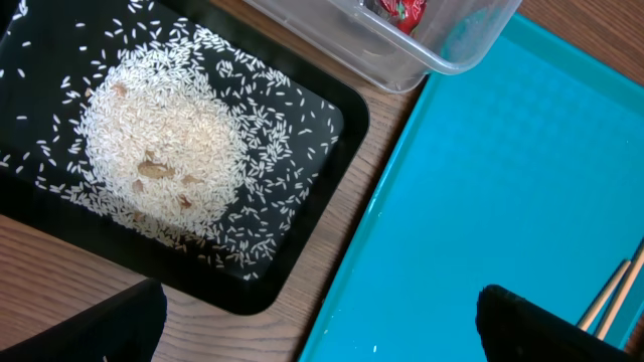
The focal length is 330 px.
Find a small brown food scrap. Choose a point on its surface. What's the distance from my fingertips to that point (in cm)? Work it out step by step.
Where the fingertips would meet: pixel (320, 297), depth ~ 9.5 cm
Small brown food scrap: pixel (153, 170), depth ~ 25.2 cm
Ahead = object depth - fingertip depth = 25.2 - 9.5 = 15.7 cm
Right of the fingertips ~ -13.1 cm
Down from the fingertips ~ -4.3 cm
Distance = sqrt(ahead**2 + right**2 + down**2) = sqrt(15.7**2 + (-13.1)**2 + (-4.3)**2) = 20.9 cm
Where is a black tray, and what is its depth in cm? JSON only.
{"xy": [30, 205], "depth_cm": 23.5}
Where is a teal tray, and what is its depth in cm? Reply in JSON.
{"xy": [506, 207], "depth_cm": 30.1}
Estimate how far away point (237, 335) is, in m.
0.284
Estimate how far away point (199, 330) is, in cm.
27.8
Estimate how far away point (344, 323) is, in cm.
29.3
